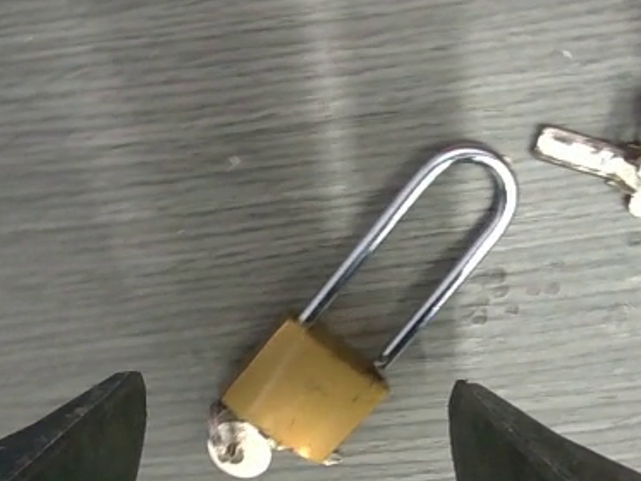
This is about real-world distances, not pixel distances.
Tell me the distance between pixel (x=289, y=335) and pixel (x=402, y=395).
0.036 metres

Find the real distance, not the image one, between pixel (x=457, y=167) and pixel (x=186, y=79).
0.059 metres

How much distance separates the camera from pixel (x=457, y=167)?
0.146 metres

